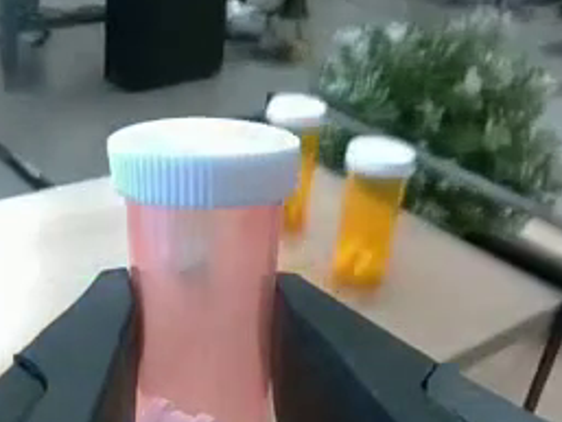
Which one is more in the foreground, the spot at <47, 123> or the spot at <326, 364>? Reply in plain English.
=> The spot at <326, 364>.
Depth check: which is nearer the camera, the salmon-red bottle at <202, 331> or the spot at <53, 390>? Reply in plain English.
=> That's the spot at <53, 390>.
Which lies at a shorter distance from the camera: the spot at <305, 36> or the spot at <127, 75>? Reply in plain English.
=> The spot at <127, 75> is closest.
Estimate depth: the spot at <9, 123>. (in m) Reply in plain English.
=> Its depth is about 2.86 m.
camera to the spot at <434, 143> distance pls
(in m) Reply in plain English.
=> 0.48 m or so.
